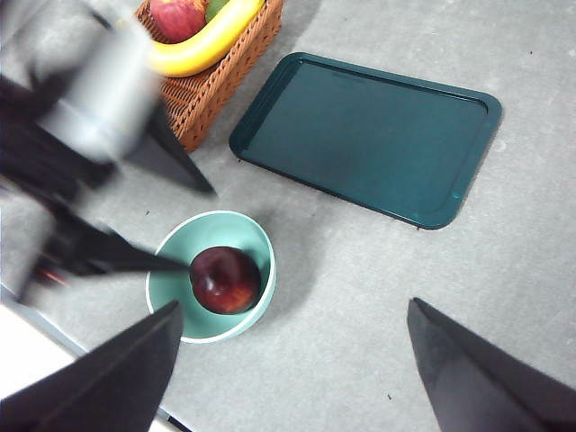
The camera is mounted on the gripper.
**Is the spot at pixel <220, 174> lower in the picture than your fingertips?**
no

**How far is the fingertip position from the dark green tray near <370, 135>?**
~34.6 cm

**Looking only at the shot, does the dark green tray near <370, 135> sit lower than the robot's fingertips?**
no

